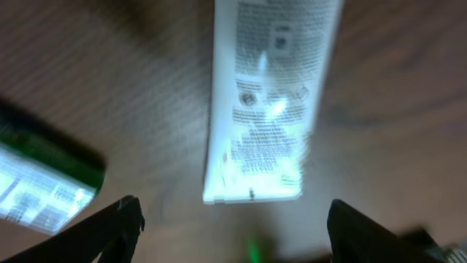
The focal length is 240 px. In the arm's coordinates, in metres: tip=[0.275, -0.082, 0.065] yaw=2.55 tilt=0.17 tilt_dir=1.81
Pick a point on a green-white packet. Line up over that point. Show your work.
Green-white packet: pixel (36, 179)
Where the gripper would land: (217, 125)
Offset right in the picture ≈ -0.108 m
Offset up in the picture ≈ -0.016 m
Picture right, in the arm's axes = (cos(yaw), sin(yaw)) = (cos(2.55), sin(2.55)) = (-0.830, 0.558)
Picture up, in the arm's axes = (-sin(yaw), cos(yaw)) = (-0.558, -0.830)
Move = offset right * picture right + offset up * picture up = -0.108 * (-0.830, 0.558) + (-0.016) * (-0.558, -0.830) = (0.099, -0.047) m
Goal = tip + move = (0.275, -0.082) + (0.099, -0.047) = (0.374, -0.129) m
Distance to move = sqrt(0.099^2 + (-0.047)^2) = 0.110 m
Lined up already (within 0.02 m)? 0.110 >= 0.02, so no
